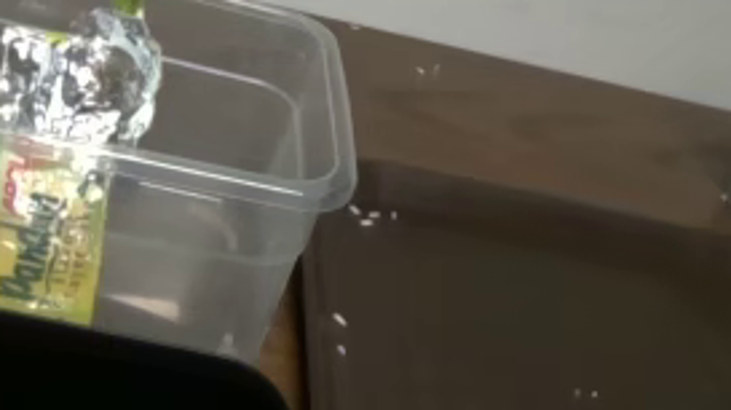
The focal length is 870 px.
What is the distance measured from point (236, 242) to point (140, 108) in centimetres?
8.5

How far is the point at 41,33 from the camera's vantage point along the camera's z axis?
34.1 cm

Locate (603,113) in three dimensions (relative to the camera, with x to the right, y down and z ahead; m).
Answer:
(0.170, -0.066, 0.633)

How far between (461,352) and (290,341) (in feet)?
0.24

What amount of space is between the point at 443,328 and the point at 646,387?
0.09 m

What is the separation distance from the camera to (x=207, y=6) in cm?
35.0

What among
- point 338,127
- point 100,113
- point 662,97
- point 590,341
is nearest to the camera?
point 338,127

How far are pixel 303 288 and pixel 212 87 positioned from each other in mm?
93

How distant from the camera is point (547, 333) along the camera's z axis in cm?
39.9

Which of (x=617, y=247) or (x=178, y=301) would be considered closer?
(x=178, y=301)

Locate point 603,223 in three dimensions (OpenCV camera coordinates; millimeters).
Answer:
(130, 10, 489)

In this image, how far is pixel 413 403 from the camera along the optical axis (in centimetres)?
33.8

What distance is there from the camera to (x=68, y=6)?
345 mm

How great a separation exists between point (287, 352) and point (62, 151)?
13.5 cm

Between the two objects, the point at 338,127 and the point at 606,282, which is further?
the point at 606,282

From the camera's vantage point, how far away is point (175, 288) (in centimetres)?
27.8

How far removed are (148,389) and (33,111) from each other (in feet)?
0.39

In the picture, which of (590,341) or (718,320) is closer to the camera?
(590,341)

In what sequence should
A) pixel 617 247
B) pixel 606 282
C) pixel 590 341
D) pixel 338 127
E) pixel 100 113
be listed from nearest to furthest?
pixel 338 127, pixel 100 113, pixel 590 341, pixel 606 282, pixel 617 247

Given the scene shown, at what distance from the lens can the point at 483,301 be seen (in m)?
0.40

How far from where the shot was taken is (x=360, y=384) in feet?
1.10

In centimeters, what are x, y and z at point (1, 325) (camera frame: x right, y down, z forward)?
(-10.9, 3.6, 25.6)

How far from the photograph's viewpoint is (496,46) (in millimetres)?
655
